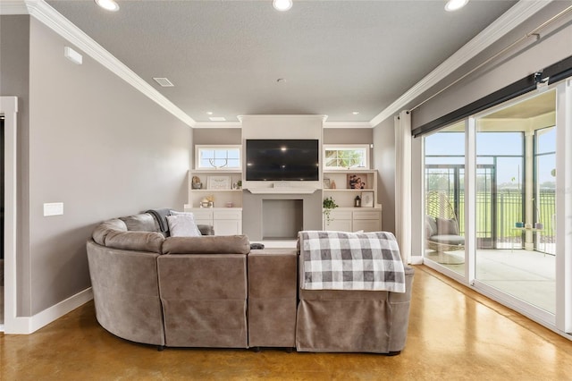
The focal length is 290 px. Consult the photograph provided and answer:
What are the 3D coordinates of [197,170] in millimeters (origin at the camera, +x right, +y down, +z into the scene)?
(-2002, -453, 6516)

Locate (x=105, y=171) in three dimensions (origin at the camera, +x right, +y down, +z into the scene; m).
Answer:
(-2.15, -0.23, 3.44)

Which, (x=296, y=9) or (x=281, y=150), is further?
(x=281, y=150)

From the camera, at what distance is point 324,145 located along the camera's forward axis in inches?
271

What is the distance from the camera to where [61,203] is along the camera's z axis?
9.14 feet

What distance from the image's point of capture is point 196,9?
2.61 m

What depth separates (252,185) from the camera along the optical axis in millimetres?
6102

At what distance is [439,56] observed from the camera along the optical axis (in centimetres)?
351

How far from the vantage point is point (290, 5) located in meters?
2.54

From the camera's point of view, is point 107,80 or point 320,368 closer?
point 320,368

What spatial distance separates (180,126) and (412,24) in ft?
15.5

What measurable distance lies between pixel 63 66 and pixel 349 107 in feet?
14.4

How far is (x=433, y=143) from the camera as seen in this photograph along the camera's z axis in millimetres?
4516

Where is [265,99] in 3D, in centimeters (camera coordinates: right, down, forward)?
(-35, -159, 509)

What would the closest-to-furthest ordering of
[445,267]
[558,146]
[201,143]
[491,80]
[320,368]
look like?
[320,368] < [558,146] < [491,80] < [445,267] < [201,143]

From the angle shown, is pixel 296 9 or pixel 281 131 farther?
pixel 281 131

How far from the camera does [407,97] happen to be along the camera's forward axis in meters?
4.80

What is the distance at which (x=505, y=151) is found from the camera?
3145 millimetres

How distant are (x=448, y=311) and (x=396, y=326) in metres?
1.18

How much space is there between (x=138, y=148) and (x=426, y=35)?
3937mm

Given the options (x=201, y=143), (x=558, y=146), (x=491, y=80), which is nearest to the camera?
(x=558, y=146)

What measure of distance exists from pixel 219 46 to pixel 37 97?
5.86 ft

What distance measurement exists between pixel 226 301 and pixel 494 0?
10.9 feet
